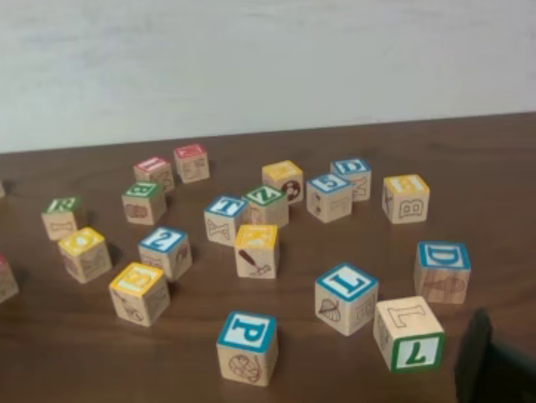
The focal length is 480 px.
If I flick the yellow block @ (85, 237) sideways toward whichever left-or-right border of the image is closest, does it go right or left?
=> left
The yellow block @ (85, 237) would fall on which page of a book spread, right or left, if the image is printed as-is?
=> left
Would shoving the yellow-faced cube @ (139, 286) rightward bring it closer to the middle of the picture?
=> yes
